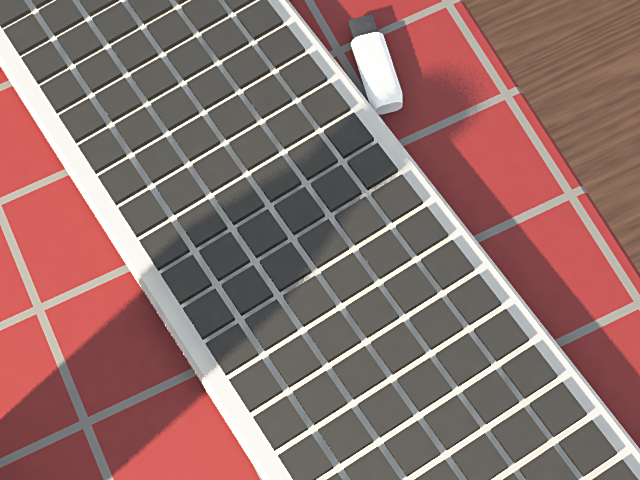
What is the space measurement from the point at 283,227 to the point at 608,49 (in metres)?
0.911

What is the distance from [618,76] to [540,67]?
0.083 m

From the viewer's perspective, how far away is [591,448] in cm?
49.9

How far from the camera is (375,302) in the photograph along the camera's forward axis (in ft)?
1.745

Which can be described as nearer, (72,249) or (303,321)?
(303,321)

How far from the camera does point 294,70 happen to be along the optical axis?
58.2cm

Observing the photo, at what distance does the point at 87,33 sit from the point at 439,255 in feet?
0.654

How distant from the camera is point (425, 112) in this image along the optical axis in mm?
588

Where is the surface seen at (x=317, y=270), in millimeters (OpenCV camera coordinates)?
(-1, 13, 543)

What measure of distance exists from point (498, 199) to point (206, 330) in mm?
142

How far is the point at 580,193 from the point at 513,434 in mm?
121

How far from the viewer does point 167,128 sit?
0.576 meters

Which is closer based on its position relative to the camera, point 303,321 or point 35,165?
point 303,321

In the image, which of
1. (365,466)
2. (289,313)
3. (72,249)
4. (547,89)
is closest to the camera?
(365,466)

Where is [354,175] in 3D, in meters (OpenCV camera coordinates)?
(0.015, -0.028, 0.561)

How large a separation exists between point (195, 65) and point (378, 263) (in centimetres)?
13.1

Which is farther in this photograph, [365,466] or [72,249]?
[72,249]

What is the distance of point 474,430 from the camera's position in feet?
1.660

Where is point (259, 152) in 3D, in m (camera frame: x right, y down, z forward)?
(-0.027, -0.039, 0.566)

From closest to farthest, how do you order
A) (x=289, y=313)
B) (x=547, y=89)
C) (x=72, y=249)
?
(x=289, y=313), (x=72, y=249), (x=547, y=89)

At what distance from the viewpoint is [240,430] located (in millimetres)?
516

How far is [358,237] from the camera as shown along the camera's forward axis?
0.545 meters

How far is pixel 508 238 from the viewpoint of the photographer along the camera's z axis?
558 millimetres
